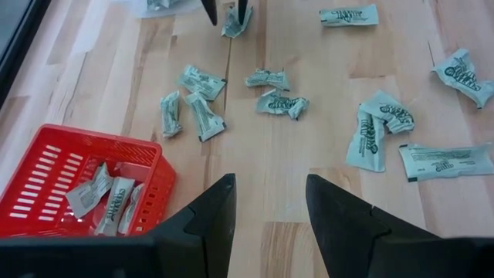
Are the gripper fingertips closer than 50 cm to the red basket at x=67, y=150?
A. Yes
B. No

A. Yes

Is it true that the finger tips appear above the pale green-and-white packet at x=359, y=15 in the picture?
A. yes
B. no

B. no

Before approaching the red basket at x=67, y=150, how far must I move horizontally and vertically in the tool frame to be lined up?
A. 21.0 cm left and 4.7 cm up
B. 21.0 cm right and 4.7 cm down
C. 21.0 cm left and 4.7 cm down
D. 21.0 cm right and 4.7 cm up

C. 21.0 cm left and 4.7 cm down

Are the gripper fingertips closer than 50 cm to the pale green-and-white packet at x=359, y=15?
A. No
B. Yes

B. Yes

